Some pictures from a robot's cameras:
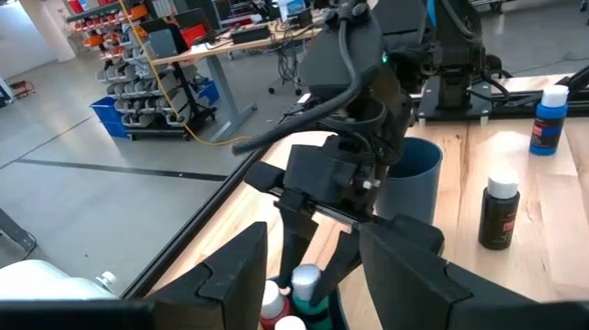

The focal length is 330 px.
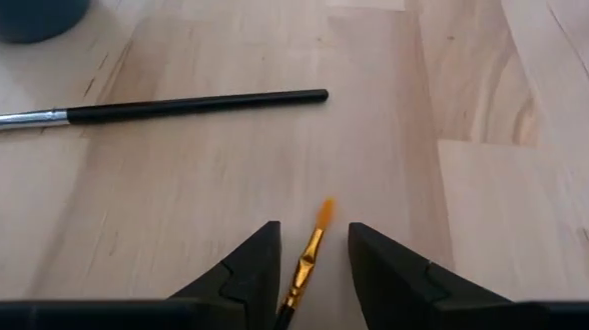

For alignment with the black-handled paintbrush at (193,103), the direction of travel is left.
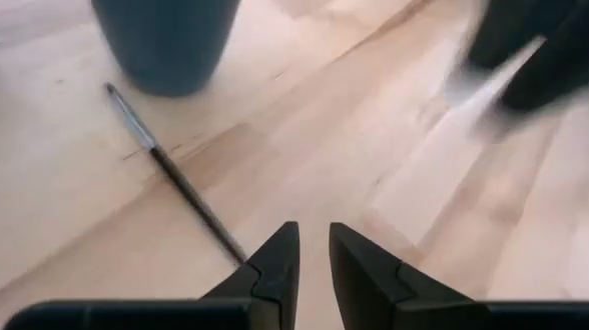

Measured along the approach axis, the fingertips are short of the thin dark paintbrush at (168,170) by 3.0 inches.
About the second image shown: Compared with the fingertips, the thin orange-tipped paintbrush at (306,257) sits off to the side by 0.1 inches left.
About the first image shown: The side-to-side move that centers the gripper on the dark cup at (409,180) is 4.7 inches right.
